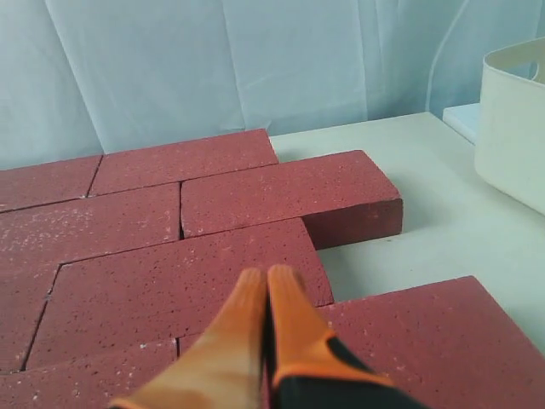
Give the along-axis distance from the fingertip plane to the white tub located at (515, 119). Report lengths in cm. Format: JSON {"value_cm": 32.7}
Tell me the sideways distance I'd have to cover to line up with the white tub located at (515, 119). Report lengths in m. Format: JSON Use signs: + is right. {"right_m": 0.255}
